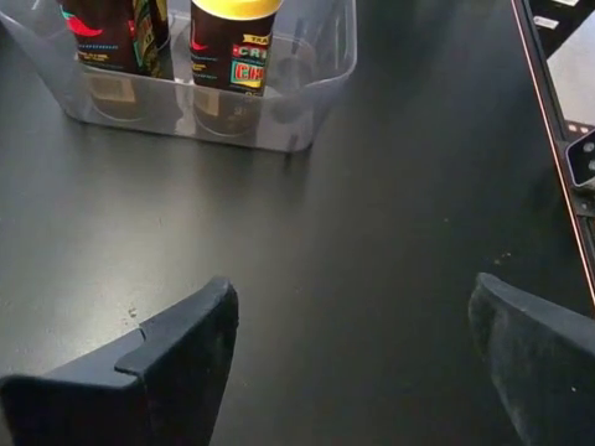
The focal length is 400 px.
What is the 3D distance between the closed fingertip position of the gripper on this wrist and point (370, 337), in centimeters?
15.5

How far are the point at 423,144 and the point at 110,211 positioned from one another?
242mm

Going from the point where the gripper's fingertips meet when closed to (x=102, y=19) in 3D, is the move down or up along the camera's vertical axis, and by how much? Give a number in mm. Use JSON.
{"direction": "up", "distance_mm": 125}

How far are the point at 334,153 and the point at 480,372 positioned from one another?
185 mm

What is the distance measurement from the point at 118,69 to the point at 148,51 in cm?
2.3

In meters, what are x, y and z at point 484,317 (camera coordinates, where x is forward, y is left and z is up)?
(0.094, -0.045, -0.023)

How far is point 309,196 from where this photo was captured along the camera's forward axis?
288mm

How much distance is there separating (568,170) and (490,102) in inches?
3.69

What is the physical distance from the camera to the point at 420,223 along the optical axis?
0.971 ft

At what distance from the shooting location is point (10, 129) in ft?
0.873

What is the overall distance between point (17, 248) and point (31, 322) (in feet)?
0.149

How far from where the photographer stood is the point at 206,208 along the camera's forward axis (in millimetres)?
268

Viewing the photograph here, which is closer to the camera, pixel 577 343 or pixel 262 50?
pixel 577 343

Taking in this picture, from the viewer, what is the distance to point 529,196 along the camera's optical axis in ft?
1.080

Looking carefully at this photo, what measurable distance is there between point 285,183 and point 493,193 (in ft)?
0.571

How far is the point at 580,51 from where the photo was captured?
1.897 meters

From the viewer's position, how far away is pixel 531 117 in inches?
14.75

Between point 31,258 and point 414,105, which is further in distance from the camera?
point 414,105

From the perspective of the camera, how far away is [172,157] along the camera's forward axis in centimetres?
28.0

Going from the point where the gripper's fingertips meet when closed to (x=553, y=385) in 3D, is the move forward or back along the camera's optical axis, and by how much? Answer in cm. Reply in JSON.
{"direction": "back", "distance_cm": 3.8}

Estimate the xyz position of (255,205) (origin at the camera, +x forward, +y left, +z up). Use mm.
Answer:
(276, 28, 12)

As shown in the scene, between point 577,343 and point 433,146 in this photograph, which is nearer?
point 577,343

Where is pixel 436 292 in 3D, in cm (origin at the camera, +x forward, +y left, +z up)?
(27.4, -9.7, -4.9)

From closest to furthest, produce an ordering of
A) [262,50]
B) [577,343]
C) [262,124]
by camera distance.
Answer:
[577,343] → [262,50] → [262,124]

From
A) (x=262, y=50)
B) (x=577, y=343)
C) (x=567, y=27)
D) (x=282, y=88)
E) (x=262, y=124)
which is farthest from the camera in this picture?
(x=567, y=27)

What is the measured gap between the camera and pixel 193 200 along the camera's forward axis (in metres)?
0.269

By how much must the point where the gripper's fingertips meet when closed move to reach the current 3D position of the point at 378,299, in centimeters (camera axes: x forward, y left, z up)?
(15.5, -3.9, -3.0)
